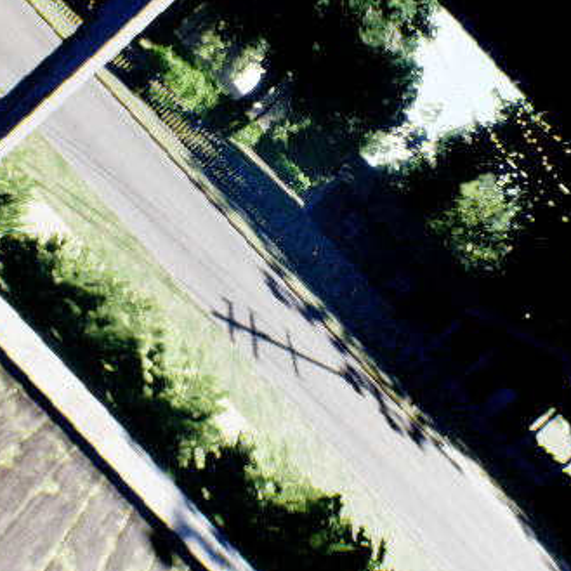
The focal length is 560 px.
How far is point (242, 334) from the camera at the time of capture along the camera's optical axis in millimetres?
11477

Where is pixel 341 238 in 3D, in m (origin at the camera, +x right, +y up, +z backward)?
(3.67, 3.27, -35.91)

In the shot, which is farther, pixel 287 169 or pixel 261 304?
pixel 287 169

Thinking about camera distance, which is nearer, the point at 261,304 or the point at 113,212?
the point at 113,212

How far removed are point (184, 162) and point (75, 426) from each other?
16.7 metres

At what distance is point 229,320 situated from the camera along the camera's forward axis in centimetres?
1146

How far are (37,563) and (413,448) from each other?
49.8 feet

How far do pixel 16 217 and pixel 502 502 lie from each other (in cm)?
2232

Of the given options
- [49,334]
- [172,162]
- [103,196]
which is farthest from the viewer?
[172,162]

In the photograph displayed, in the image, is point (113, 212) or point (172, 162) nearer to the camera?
point (113, 212)

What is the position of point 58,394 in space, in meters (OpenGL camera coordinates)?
(-1.41, -0.63, -3.73)

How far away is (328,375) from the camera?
1484 cm

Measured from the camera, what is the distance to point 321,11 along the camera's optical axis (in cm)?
3432

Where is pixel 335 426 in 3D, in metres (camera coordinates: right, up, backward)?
(1.09, -2.77, -12.28)

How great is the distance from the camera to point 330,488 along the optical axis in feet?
30.5

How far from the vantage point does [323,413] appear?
39.9 feet

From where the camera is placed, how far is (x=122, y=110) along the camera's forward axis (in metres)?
17.6

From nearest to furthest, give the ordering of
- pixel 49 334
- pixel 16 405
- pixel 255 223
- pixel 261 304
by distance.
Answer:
1. pixel 16 405
2. pixel 49 334
3. pixel 261 304
4. pixel 255 223

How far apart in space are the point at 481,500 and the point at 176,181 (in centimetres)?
1439

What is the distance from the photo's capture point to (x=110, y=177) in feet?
37.9

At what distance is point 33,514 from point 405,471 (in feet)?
40.5

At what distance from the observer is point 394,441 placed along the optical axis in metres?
15.6

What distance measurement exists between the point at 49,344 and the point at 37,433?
2426 millimetres
